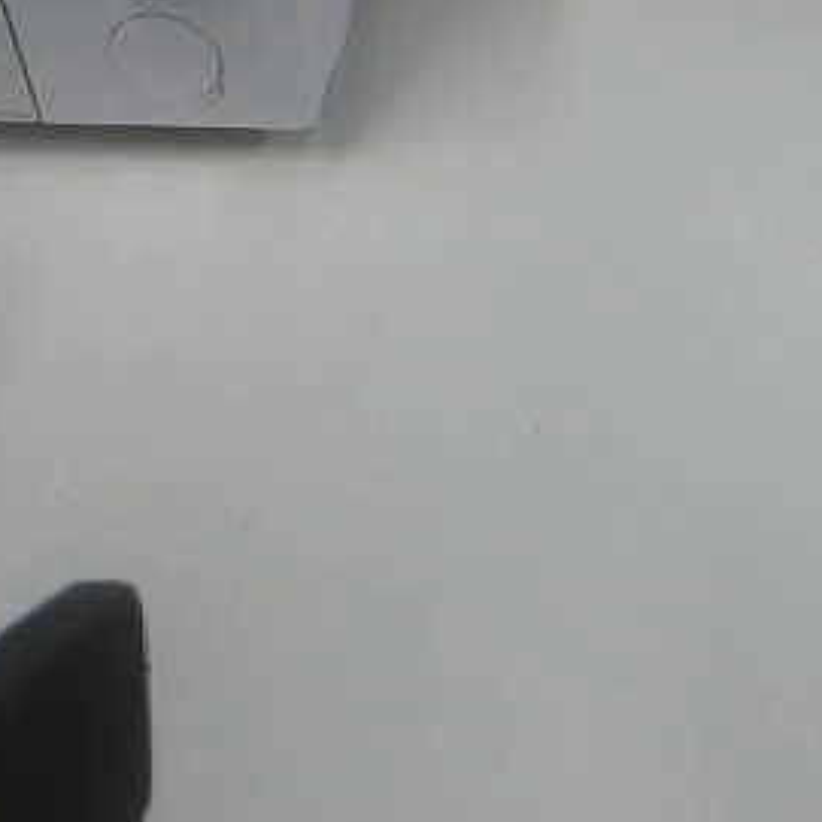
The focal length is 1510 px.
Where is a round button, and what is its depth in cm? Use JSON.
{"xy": [162, 56], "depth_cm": 49.3}
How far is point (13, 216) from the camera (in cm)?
50.4
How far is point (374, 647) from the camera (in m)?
0.396
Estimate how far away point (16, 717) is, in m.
0.089
